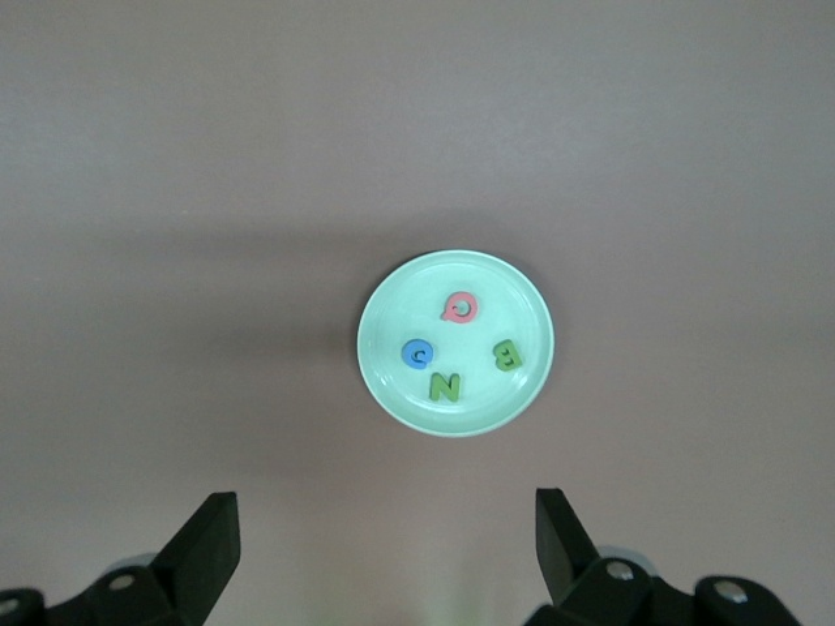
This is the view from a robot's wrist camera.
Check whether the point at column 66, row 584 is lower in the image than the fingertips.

Yes.

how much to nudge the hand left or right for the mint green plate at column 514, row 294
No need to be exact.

11cm to the right to line up with the mint green plate at column 514, row 294.

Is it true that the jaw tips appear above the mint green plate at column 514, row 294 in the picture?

No.

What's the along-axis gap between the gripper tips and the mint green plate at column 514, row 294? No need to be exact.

Something like 36cm.

